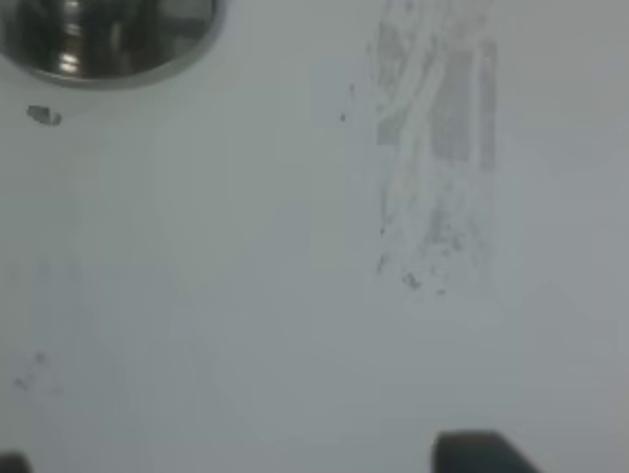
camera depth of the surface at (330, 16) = 0.519 m.
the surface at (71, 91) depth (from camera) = 0.477 m.
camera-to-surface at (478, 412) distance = 0.419 m.
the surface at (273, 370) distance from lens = 0.418 m.
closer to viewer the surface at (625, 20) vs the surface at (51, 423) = The surface at (51, 423).
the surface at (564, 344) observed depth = 0.440 m.
